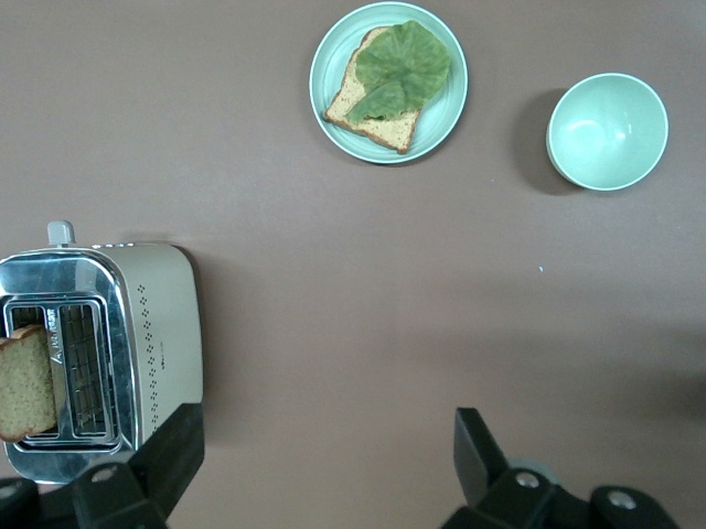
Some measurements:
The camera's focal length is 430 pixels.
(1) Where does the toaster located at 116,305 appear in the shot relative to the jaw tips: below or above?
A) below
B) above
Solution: B) above
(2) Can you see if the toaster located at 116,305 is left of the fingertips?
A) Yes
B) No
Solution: A) Yes
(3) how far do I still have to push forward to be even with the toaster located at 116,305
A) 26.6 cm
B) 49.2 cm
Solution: A) 26.6 cm
